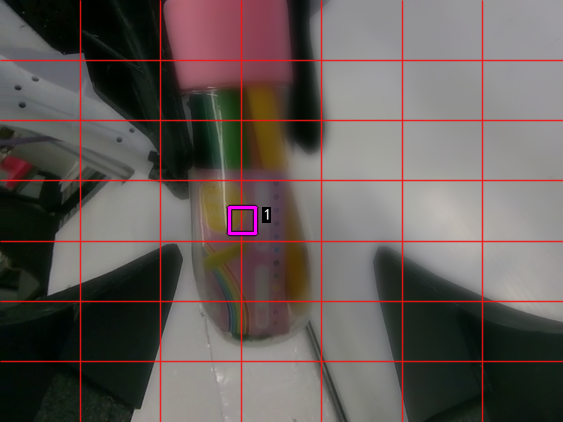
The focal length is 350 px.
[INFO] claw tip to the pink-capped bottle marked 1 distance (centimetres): 3.6
